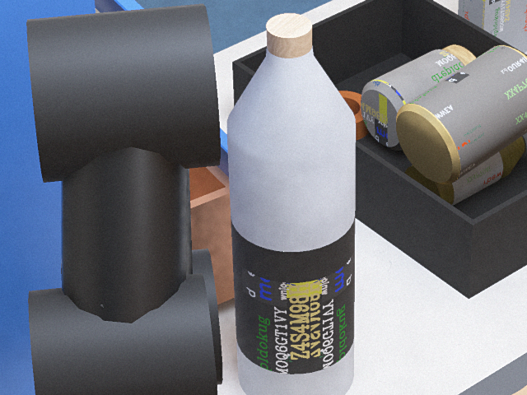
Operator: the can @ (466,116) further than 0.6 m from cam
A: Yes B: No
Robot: A
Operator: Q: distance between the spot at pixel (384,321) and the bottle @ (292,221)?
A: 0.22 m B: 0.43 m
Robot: A
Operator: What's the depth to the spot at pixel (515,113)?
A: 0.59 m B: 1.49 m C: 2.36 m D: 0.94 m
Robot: B
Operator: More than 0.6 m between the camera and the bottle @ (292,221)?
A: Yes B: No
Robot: A
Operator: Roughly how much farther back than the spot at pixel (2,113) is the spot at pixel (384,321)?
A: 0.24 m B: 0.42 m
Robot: A
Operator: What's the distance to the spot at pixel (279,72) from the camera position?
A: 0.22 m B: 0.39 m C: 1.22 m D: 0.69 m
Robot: C
